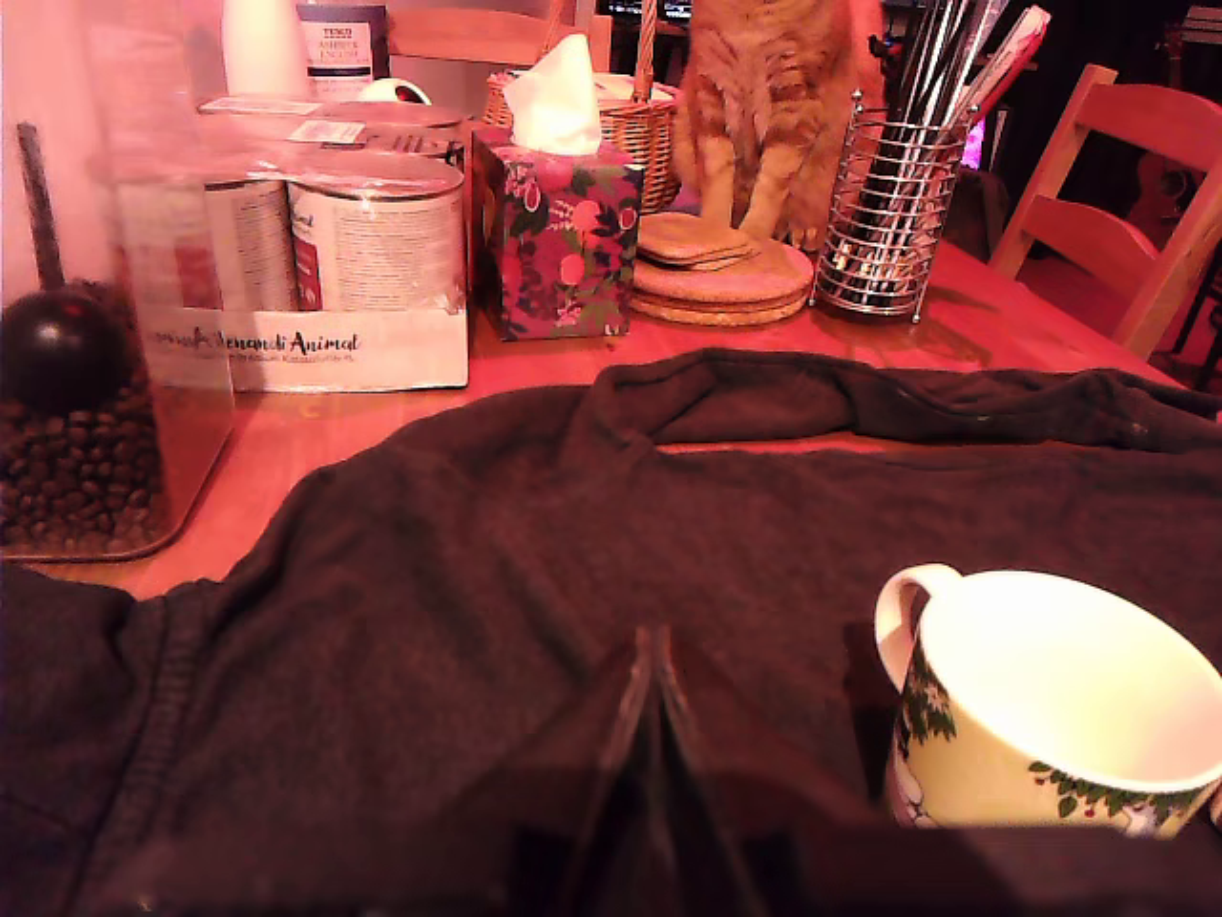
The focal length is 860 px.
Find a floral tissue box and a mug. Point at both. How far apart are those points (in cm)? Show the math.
Floral tissue box: at (554, 218), depth ≈ 57.4 cm
Mug: at (1058, 707), depth ≈ 27.7 cm
Offset in the image plane ≈ 30.3 cm
Depth offset = 57.4 - 27.7 = 29.7 cm
Straight-line distance = √(offset in the image plane² + depth offset²) = √(30.3² + 29.7²) = 42.4 cm
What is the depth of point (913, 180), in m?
0.64
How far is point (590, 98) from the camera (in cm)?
58.3
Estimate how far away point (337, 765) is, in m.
0.29
